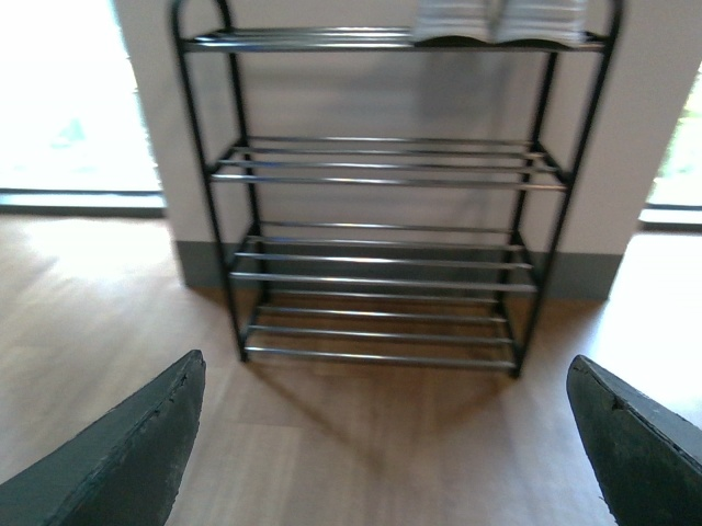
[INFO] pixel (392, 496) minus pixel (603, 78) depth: 91 mm
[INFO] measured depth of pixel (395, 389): 735 mm
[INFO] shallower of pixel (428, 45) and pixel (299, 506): pixel (428, 45)
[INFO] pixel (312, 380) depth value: 755 mm
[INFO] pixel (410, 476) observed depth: 607 mm
